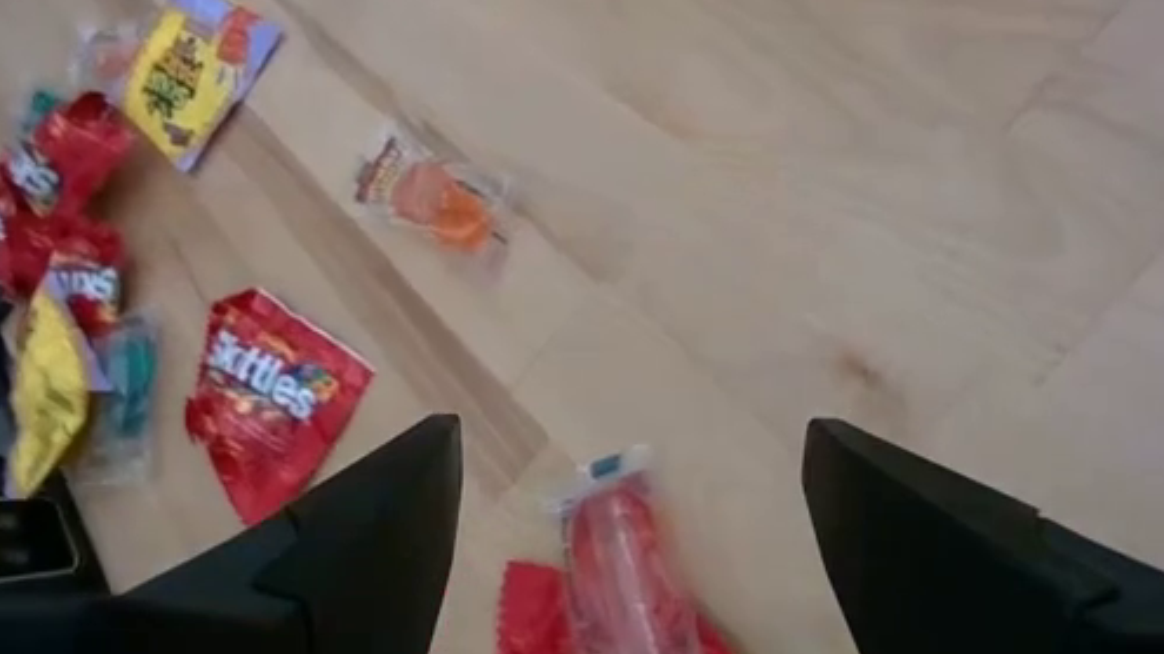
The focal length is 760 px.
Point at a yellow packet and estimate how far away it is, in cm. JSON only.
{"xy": [57, 382], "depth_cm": 32.1}
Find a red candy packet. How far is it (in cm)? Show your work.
Position in the image: (283, 377)
Edge pixels: (214, 462), (309, 322)
Span in the image = √((309 − 214)² + (462 − 322)²) = 169 px
Actual span ≈ 6.1 cm
Depth = focal length × actual span ÷ span in the image = 760 × 6.1 ÷ 169 = 27.4 cm
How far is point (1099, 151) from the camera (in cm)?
17.7
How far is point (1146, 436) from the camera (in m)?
0.162
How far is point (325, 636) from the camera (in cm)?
6.0
